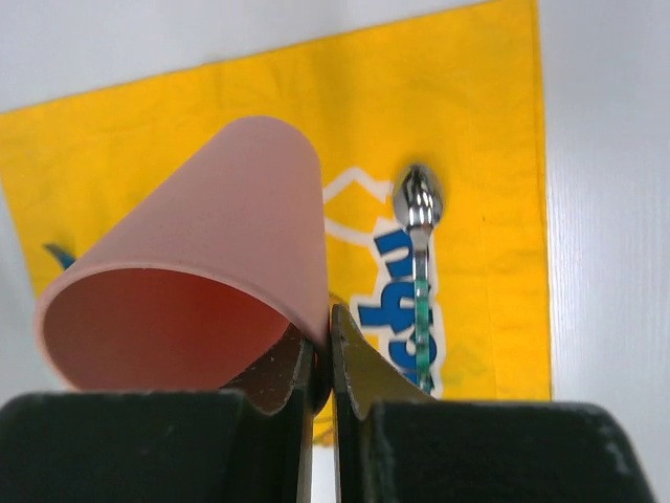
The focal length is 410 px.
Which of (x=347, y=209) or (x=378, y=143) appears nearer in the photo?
(x=378, y=143)

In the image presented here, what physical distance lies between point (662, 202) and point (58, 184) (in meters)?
0.551

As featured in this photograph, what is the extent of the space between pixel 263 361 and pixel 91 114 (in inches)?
15.97

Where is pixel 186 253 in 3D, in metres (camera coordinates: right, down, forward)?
(-0.037, 0.000, 0.102)

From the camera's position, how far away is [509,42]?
0.296 meters

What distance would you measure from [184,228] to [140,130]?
0.330m

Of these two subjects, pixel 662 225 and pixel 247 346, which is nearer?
pixel 247 346

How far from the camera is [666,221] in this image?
30.5 centimetres

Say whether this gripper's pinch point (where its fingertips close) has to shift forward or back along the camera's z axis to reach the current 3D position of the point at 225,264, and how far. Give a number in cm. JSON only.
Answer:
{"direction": "back", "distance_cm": 4.6}

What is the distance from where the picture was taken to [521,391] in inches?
14.49

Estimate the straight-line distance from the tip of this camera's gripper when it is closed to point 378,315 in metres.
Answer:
0.238

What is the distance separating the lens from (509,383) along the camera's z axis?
36.8 cm

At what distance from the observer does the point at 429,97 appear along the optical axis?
12.54 inches

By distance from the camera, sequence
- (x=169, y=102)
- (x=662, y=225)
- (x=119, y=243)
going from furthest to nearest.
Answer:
1. (x=169, y=102)
2. (x=662, y=225)
3. (x=119, y=243)

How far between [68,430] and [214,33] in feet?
1.251

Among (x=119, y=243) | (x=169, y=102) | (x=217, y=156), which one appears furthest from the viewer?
(x=169, y=102)

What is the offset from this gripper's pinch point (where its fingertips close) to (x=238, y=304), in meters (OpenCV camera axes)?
(-0.040, 0.002, 0.036)

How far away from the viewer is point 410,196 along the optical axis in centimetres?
32.0

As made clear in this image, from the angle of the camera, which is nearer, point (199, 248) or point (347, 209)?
point (199, 248)

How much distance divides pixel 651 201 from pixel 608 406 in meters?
0.180

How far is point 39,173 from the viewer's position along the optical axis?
42.9 centimetres

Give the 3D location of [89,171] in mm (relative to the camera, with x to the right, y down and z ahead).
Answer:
(-249, -85, 413)

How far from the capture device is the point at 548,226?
325 mm

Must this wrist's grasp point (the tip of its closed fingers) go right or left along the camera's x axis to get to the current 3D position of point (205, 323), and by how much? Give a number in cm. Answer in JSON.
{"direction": "left", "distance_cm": 5.1}

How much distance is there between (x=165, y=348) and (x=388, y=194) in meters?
0.237

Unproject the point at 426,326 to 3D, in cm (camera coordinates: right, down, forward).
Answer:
(8.2, 6.4, 36.7)

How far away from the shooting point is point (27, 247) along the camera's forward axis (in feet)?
1.514
